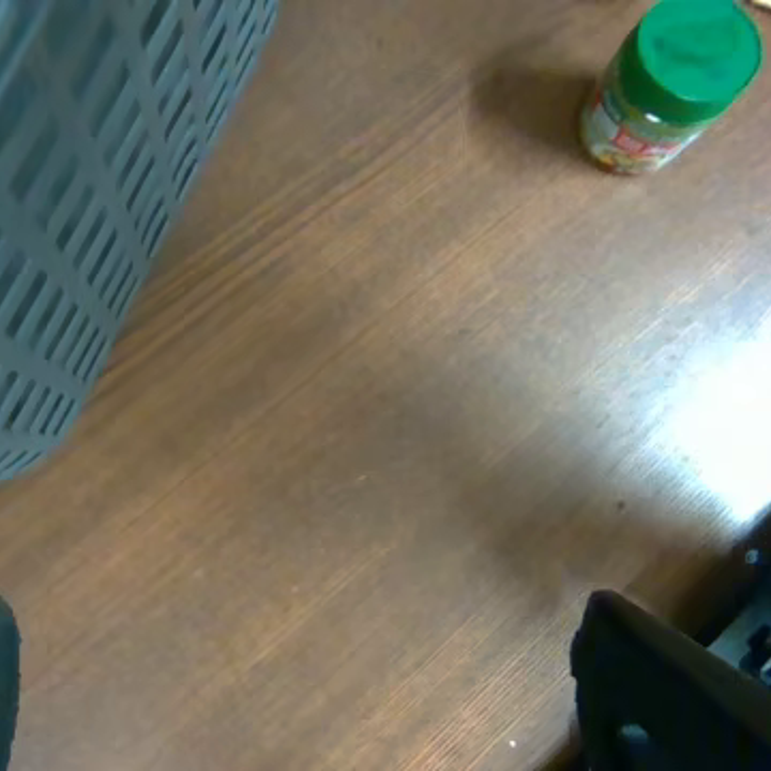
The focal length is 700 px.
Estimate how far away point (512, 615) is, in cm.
39.0
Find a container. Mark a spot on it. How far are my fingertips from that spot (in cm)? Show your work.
Where the fingertips would meet: at (315, 633), depth: about 9.5 cm
Container: at (690, 56), depth: about 35.6 cm
Forward = object depth - fingertip depth = 35.6 - 9.5 = 26.1 cm
Right of the fingertips: about 19.1 cm
Down from the fingertips: about -20.5 cm
Distance = sqrt(forward^2 + right^2 + down^2) = sqrt(26.1^2 + 19.1^2 + (-20.5)^2) = 38.3 cm
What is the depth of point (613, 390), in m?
0.412
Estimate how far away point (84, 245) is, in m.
0.269
